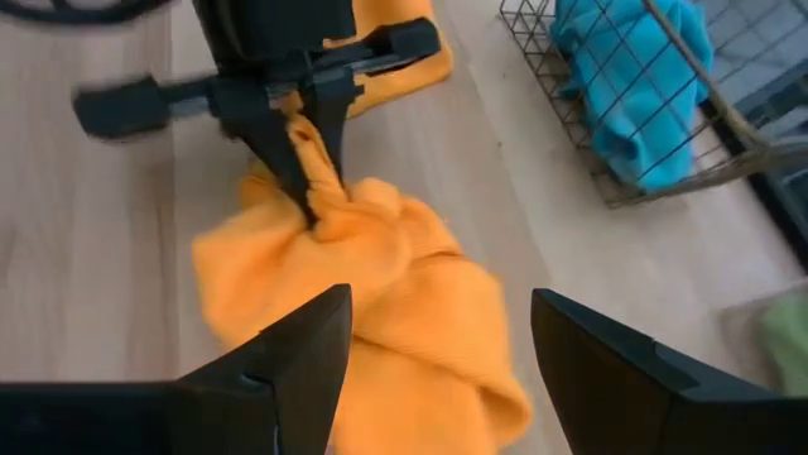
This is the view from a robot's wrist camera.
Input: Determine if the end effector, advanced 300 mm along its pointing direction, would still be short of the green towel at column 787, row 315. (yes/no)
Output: no
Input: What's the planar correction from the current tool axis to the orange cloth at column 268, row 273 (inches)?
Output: 3.1 to the left; 1.3 down
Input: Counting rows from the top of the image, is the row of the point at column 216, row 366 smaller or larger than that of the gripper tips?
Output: larger
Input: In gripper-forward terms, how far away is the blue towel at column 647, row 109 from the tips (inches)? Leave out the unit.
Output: 8.7
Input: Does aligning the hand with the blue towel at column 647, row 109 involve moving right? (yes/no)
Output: yes
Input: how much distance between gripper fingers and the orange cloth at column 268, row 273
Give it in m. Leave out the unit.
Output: 0.118
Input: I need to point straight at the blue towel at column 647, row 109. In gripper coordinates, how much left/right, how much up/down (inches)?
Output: 6.6 to the right; 1.3 up
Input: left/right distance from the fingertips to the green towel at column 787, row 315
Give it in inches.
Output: 11.3 to the right
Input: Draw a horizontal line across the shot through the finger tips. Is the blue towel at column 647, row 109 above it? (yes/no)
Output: yes
